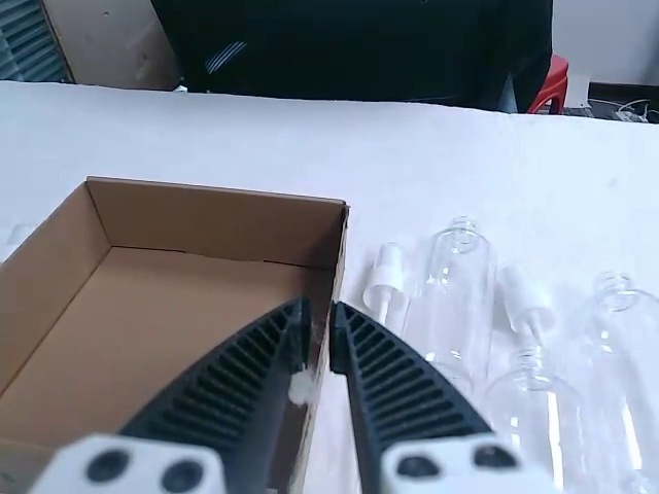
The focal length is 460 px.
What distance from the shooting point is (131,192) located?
268 mm

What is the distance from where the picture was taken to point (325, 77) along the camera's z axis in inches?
23.50

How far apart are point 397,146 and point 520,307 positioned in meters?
0.190

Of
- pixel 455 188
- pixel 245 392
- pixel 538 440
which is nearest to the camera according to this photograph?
pixel 245 392

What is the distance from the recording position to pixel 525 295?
0.883 ft

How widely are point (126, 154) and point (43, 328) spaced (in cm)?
18.6

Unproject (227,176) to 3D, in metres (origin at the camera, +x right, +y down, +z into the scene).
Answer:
(-0.088, -0.056, 0.368)

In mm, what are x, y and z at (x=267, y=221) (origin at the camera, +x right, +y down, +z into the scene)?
(-41, -15, 268)

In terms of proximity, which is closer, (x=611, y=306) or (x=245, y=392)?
(x=245, y=392)

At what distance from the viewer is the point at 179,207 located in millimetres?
271

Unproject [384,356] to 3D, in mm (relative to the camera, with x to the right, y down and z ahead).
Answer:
(11, 26, 111)

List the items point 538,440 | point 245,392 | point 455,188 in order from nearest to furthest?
1. point 245,392
2. point 538,440
3. point 455,188

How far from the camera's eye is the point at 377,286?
261 mm

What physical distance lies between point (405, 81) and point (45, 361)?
1.693ft

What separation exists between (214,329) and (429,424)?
0.186 metres

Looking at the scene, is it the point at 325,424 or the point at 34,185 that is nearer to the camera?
the point at 325,424

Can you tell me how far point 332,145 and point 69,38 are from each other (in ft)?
3.398

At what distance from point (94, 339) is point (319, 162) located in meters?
0.213

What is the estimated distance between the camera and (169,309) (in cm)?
26.6

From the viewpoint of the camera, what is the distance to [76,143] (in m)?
0.402

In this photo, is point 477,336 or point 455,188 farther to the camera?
point 455,188

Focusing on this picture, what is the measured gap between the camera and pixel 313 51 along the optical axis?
56.9 centimetres

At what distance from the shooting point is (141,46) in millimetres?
1379
